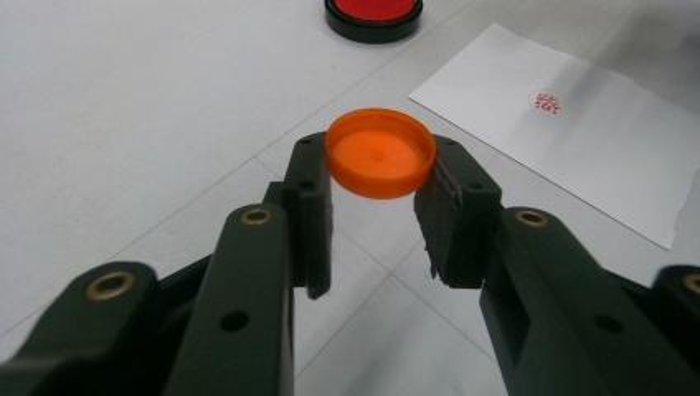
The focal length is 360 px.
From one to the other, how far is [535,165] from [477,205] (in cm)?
12.7

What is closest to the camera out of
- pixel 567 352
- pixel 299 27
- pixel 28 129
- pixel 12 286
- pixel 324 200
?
pixel 567 352

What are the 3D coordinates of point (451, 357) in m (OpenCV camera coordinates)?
(0.039, 0.061, 0.137)

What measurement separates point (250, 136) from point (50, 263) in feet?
0.346

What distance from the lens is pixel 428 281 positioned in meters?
0.153

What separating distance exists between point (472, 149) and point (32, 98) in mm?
252

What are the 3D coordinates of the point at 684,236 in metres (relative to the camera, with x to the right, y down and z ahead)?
(0.158, 0.018, 0.168)

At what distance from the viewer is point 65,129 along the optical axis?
19.3 cm

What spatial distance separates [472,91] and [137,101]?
199 mm

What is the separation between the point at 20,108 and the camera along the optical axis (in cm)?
20.1

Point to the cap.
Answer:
(380,154)

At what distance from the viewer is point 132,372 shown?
2.16 inches

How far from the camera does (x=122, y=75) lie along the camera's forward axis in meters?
0.219

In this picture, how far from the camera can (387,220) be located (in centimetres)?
16.9

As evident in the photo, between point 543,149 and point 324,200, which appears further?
point 543,149

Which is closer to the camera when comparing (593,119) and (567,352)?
(567,352)

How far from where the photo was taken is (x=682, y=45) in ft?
0.823

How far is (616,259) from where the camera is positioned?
161 mm
